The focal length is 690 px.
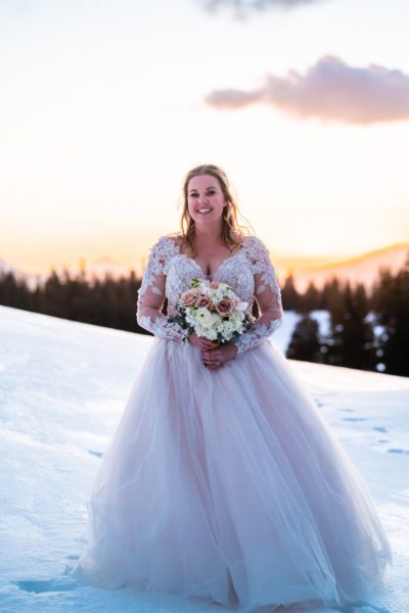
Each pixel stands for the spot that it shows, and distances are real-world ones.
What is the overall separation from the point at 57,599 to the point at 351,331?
3031cm

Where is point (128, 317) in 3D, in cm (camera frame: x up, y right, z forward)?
(-62, -440, 4006)

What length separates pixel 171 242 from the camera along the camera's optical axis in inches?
154

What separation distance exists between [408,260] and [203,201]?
100ft

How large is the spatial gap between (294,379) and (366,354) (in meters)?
28.6

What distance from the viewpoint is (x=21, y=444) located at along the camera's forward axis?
5984 mm

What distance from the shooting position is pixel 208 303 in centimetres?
343

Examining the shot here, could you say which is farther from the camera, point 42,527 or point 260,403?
point 42,527

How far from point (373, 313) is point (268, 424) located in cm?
2971

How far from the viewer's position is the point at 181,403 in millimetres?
3539

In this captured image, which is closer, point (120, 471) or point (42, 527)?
point (120, 471)

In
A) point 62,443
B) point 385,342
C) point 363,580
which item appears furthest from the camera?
point 385,342

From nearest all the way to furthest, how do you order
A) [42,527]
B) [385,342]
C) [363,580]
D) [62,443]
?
1. [363,580]
2. [42,527]
3. [62,443]
4. [385,342]

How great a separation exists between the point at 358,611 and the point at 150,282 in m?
1.97

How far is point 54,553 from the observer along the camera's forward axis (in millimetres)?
3836

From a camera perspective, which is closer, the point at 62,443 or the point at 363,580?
the point at 363,580

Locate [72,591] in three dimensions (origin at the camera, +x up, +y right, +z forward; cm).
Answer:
(-136, -63, 331)

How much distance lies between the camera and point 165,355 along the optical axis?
3.70m

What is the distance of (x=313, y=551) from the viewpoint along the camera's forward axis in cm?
321

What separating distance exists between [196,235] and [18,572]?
6.60 ft

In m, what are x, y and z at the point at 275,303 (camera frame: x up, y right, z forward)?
(0.01, 0.40, 3.88)

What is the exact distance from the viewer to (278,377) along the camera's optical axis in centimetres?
367

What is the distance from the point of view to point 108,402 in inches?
337
